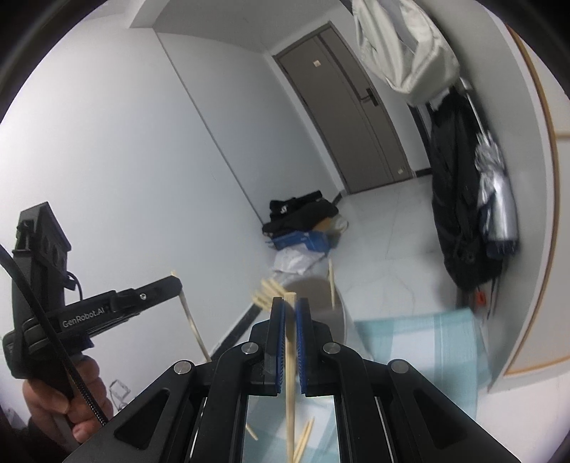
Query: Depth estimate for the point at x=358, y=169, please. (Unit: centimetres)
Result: Approximately 243.5 centimetres
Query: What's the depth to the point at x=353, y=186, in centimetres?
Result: Approximately 259.1 centimetres
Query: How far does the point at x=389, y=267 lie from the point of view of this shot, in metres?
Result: Approximately 1.146 metres
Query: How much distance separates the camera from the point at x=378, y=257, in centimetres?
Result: Approximately 128.4 centimetres
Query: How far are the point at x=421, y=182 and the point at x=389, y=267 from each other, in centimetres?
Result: Approximately 136.4 centimetres
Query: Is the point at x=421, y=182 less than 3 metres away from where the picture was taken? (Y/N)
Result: Y
